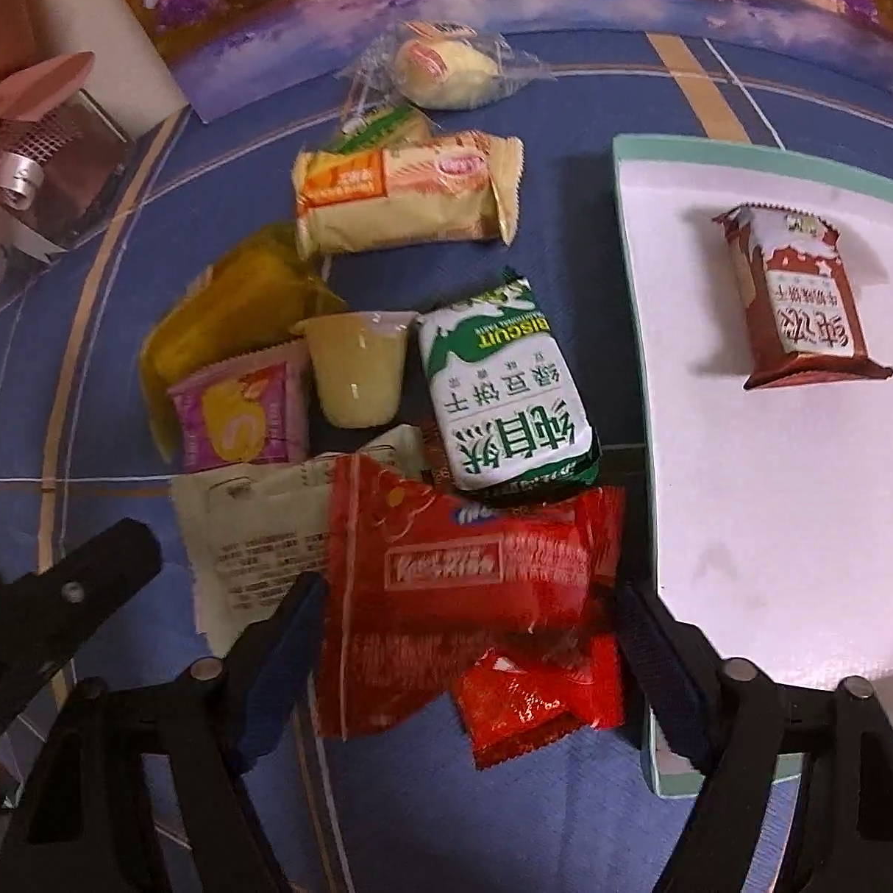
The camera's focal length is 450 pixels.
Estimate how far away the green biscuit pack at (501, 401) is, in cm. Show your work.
Physical size ≈ 4.2 cm
Opposite edges: (438, 429), (570, 372)
Apparent size = √((570 − 438)² + (429 − 372)²) = 144 px
Distance from the camera = focal length × physical size ÷ apparent size = 450 × 4.2 ÷ 144 = 13.1 cm
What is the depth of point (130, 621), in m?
0.180
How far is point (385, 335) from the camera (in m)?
0.142
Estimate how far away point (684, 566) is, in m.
0.135
